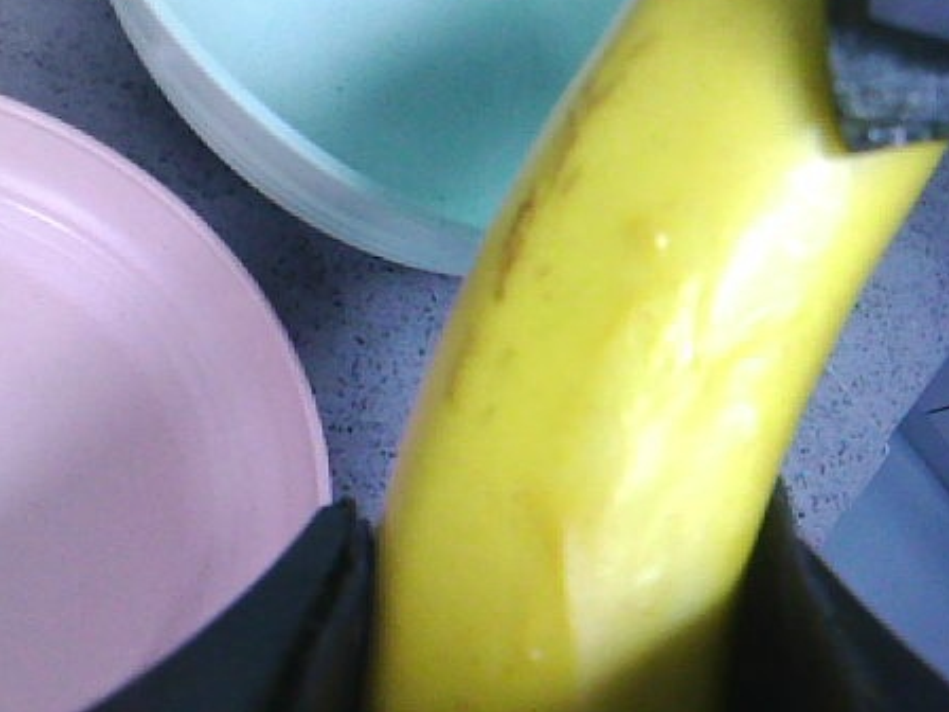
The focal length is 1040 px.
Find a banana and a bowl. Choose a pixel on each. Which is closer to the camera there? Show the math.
Banana: pixel (689, 234), depth ≈ 9.9 cm
Bowl: pixel (369, 54), depth ≈ 30.5 cm
Comparison: 9.9 < 30.5
Answer: banana
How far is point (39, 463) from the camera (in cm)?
24.3
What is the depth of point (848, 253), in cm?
10.6
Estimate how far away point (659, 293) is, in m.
0.10
